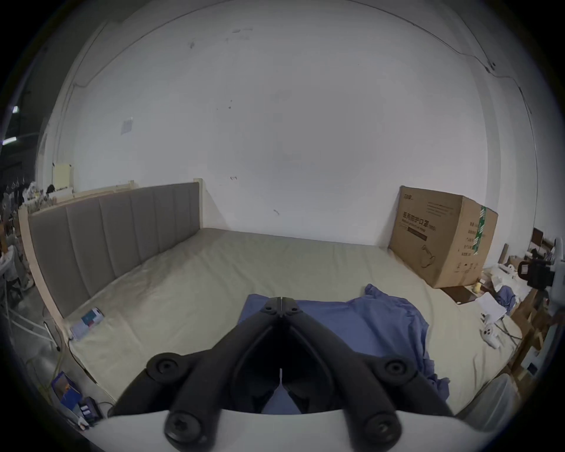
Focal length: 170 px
Q: I need to know: is pixel x=425, y=205 nearer the camera than pixel x=155, y=313 is? True or false?
A: false
Q: Does the gap between the lens and pixel x=317, y=202 exceed 290 centimeters? True or false?
A: false
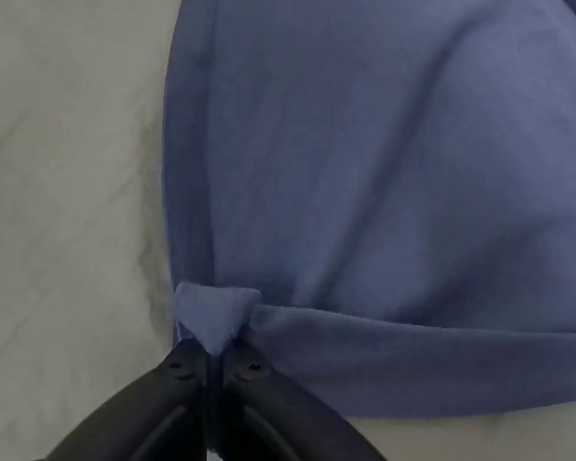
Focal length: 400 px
Q: I need to know: is pixel x=8, y=79 nearer the camera than pixel x=70, y=233 is? True or false?
A: false
Q: Does the gap between the lens and pixel x=325, y=244 exceed 7 centimeters? True or false?
A: true
